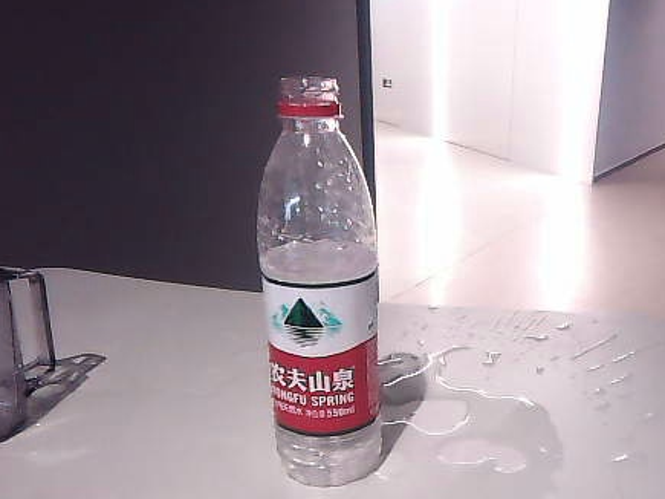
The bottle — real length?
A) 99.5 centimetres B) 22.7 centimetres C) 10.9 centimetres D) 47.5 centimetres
B
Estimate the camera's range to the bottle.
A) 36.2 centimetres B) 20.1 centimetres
A
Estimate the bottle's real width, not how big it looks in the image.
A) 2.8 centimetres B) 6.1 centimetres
B
